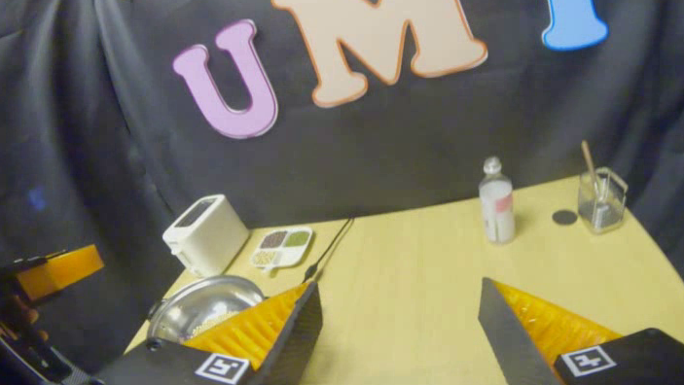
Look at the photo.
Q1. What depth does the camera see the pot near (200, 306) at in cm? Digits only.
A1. 54.9

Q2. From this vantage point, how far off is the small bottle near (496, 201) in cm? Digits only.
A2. 48.3

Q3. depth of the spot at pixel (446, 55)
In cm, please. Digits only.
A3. 50.7

